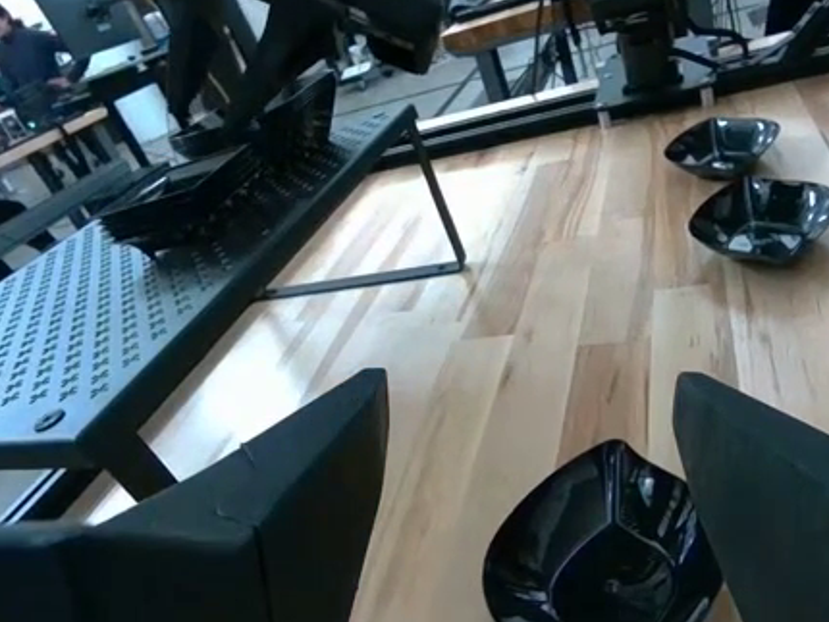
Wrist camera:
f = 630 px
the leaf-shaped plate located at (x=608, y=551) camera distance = 24.7 cm.
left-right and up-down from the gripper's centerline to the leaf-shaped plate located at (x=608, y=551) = Right by 3.8 cm; down by 12.4 cm.
